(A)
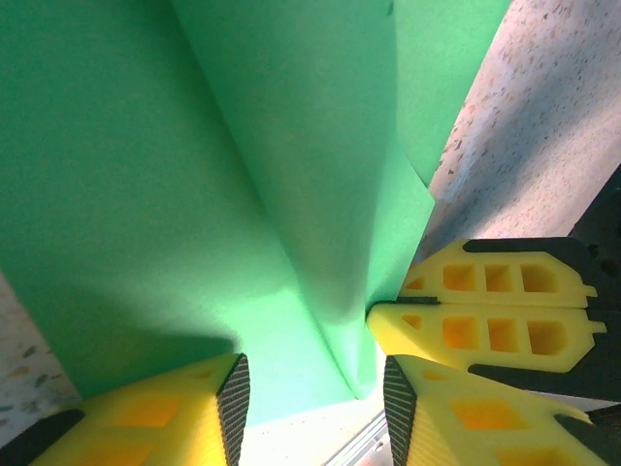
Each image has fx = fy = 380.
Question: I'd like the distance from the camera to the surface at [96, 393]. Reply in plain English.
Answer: About 6.8 cm.

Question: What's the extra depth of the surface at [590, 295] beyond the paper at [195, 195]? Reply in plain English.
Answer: Around 5.6 cm deeper.

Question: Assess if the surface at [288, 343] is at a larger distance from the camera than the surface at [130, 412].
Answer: yep

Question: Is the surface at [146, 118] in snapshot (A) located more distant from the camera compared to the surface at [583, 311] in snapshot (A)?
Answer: nope

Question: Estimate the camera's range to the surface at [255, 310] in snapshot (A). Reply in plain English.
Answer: It's roughly 8.7 cm from the lens.

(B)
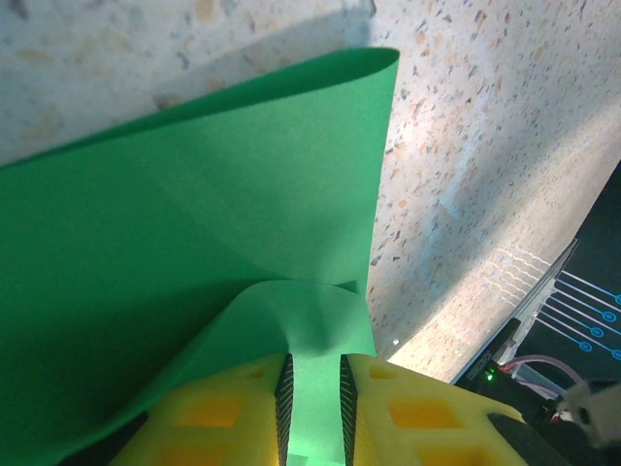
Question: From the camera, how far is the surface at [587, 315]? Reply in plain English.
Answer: Around 60.0 cm.

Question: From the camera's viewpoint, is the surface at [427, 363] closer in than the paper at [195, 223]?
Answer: nope

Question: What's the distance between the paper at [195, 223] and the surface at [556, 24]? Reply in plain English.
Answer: Roughly 12.8 cm.

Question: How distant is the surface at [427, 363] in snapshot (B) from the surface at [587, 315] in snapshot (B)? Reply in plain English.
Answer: Close to 53.3 cm.

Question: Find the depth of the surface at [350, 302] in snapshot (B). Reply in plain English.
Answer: It's roughly 9.9 cm from the lens.

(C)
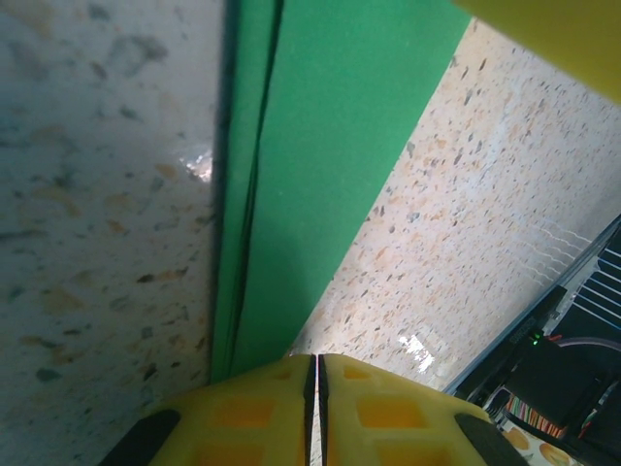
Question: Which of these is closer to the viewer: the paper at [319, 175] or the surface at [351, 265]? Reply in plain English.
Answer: That would be the paper at [319, 175].

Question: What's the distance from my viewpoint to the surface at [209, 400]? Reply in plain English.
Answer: 6.6 cm, roughly.

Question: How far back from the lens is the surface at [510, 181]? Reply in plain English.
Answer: The depth is 13.2 cm.

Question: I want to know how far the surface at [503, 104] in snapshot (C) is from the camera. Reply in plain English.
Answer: Somewhere near 9.7 cm.

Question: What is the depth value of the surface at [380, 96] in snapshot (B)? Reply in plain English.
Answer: It's 6.9 cm away.

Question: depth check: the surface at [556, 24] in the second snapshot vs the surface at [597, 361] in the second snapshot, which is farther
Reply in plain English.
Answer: The surface at [597, 361] in the second snapshot lies farther out.

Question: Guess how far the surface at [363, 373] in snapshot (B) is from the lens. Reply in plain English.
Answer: It's about 7.6 cm away.

